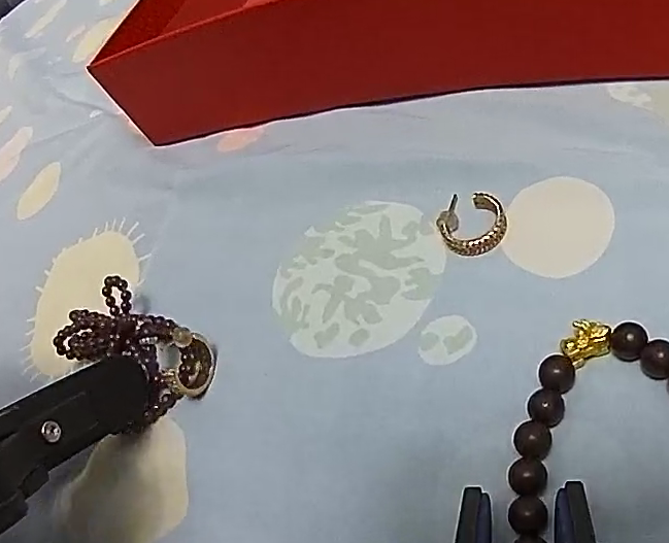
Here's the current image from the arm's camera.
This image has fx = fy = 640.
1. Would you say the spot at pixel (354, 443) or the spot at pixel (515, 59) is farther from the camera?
spot at pixel (515, 59)
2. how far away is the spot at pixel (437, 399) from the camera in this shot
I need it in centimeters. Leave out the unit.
14.1
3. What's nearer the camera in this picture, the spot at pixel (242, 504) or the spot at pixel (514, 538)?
spot at pixel (514, 538)
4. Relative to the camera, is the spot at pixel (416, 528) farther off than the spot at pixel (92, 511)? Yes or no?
No
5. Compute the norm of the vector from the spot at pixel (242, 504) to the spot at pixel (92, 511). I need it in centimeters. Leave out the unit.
5.7
